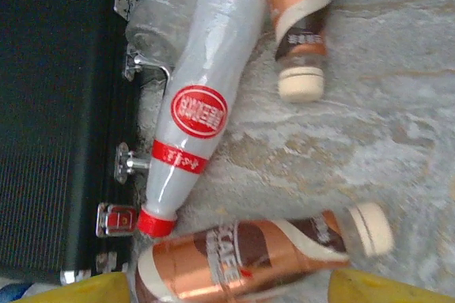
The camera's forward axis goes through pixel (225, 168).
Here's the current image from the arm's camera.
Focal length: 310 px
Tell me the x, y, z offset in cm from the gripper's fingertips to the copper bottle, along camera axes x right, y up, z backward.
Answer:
(0.8, -2.4, -9.1)
